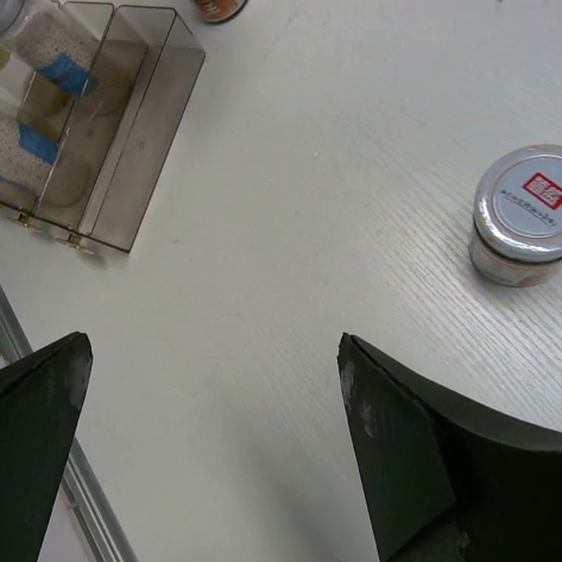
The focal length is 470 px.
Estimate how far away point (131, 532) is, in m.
0.416
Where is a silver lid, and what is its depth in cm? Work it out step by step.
Pixel: (541, 202)
Edge pixels: (541, 145), (541, 261)
Apparent size = 261 - 145 = 116 px
Physical size ≈ 6.2 cm
Depth = focal length · physical size / apparent size = 470 · 6.2 / 116 = 25.1 cm
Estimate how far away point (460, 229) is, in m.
0.344
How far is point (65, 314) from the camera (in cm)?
49.2
